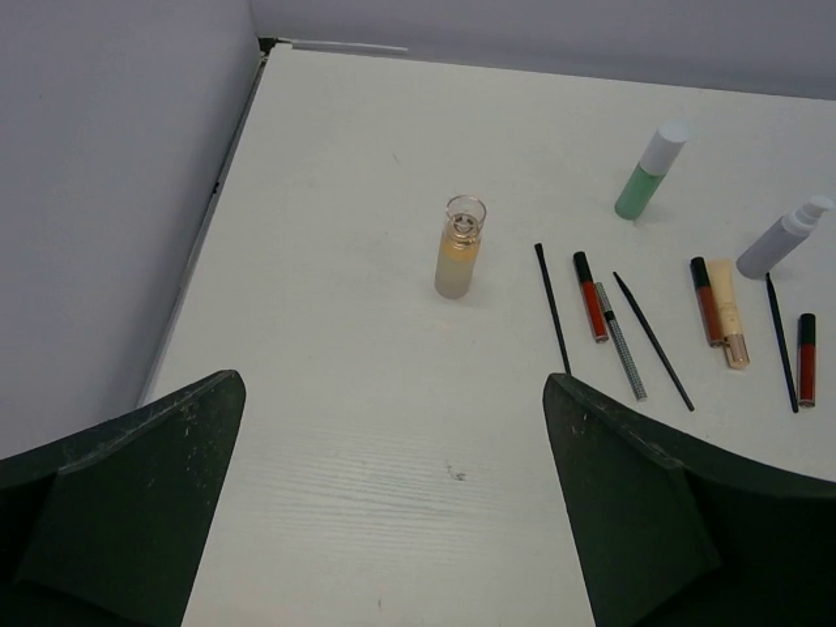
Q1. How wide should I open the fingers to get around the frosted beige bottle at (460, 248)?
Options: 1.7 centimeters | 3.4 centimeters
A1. 3.4 centimeters

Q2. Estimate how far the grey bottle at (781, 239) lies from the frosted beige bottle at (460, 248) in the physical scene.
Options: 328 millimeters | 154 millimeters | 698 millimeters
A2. 328 millimeters

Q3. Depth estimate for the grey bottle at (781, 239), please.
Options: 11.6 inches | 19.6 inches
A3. 19.6 inches

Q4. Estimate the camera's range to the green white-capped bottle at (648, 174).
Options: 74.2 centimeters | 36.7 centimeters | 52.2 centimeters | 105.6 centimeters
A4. 52.2 centimeters

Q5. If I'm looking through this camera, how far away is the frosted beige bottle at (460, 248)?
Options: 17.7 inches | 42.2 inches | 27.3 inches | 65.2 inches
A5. 17.7 inches

